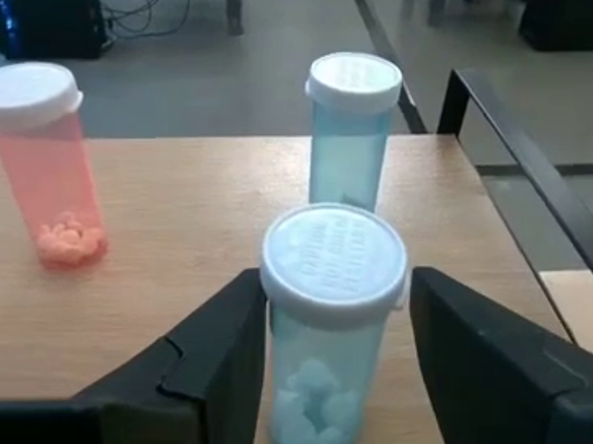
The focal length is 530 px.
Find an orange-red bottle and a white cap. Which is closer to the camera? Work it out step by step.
Orange-red bottle: at (44, 164), depth: about 14.6 cm
White cap: at (332, 258), depth: about 9.2 cm
Depths: 9.2 < 14.6
Answer: white cap
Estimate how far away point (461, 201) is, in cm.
20.8
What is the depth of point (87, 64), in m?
2.583
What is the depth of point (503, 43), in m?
2.930
